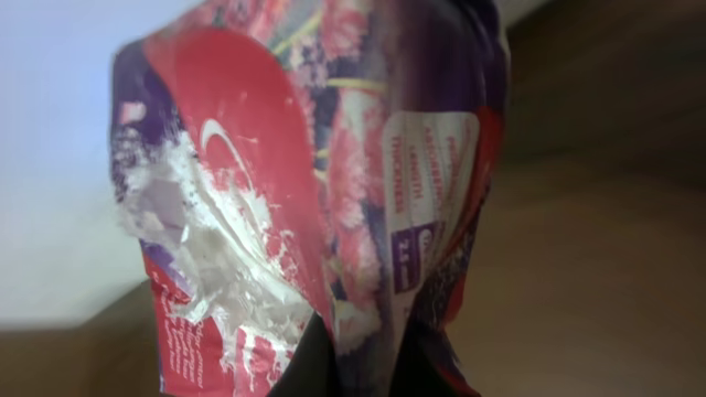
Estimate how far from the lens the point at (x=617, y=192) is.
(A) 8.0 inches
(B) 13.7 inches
A
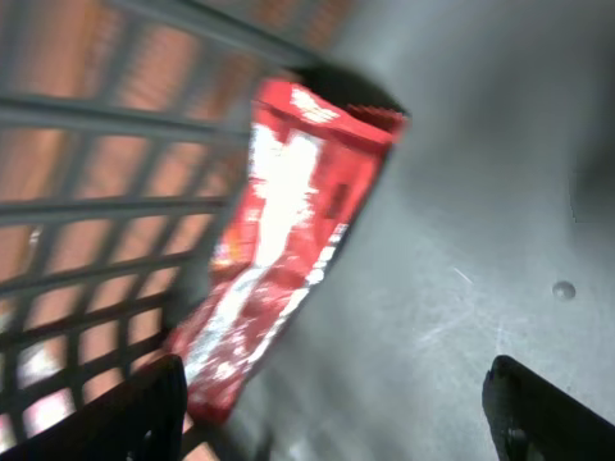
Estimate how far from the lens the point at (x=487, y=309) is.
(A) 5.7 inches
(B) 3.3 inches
A
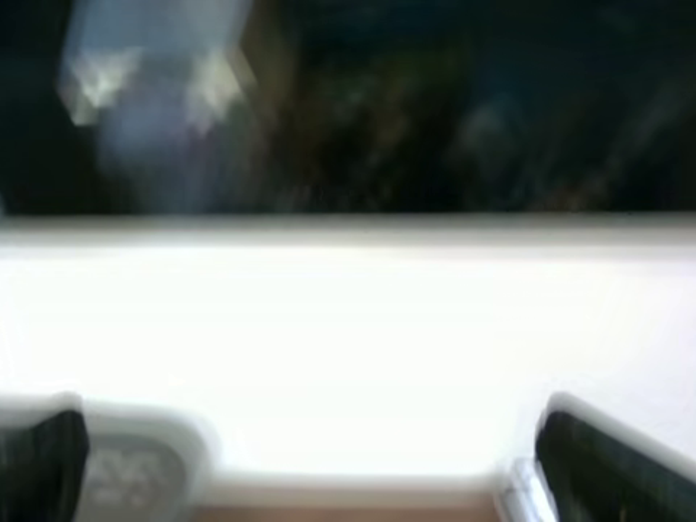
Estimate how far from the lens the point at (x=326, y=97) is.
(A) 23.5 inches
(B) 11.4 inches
A
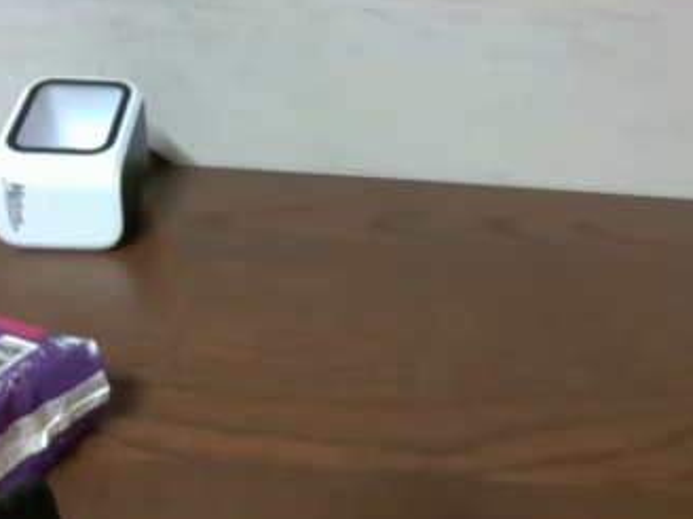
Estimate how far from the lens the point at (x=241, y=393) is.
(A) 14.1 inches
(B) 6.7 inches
A
